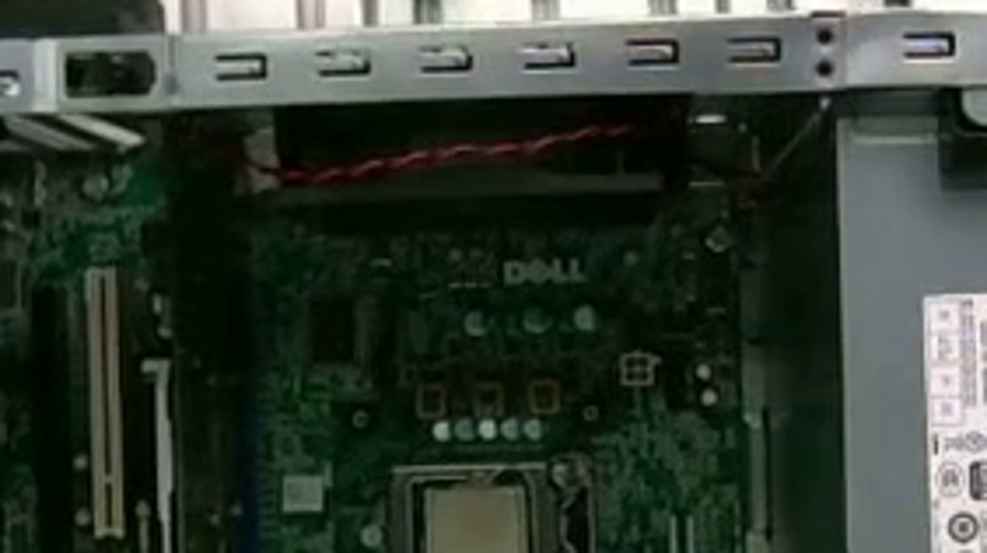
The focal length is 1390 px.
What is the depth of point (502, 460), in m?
0.449
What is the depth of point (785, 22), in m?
0.297
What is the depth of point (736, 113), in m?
0.346
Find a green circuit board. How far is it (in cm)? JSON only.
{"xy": [330, 446], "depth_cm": 45.0}
